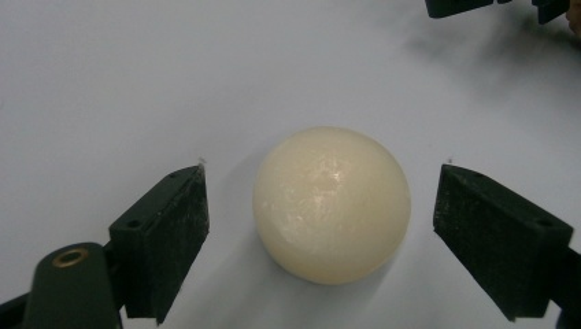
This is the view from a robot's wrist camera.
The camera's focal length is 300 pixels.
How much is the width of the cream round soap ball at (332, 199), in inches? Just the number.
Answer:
2.5
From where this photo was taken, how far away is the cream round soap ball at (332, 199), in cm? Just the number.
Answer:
11.2
